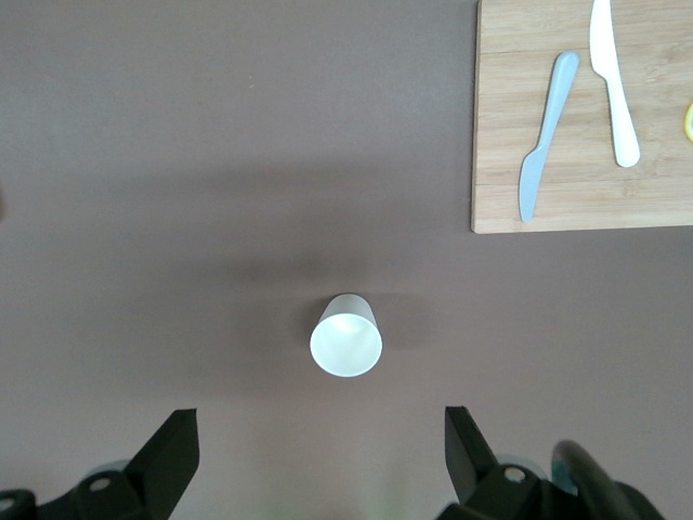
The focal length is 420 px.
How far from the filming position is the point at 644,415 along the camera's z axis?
0.550m

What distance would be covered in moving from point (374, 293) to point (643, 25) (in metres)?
0.388

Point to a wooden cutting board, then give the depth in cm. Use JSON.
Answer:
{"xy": [563, 207], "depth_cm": 46.2}

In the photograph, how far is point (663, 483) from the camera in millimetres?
582

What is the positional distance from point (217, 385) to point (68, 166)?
1.064 ft

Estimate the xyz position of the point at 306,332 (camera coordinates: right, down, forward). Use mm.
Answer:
(-54, 89, 534)

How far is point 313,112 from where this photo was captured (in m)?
0.454

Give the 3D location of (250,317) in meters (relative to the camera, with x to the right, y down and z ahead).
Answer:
(-0.125, 0.071, 0.531)

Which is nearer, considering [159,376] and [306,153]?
[306,153]

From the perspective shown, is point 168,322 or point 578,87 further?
point 168,322

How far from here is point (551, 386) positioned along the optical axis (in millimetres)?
543

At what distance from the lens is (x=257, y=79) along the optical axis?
44.6cm

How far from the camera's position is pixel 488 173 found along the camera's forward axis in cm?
45.5

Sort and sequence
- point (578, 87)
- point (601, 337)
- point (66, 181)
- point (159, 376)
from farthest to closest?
point (159, 376) → point (601, 337) → point (66, 181) → point (578, 87)

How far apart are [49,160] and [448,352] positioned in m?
0.532

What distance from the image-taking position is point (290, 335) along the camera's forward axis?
0.537 meters

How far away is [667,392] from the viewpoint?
53.9 cm

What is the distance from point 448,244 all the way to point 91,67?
0.441m
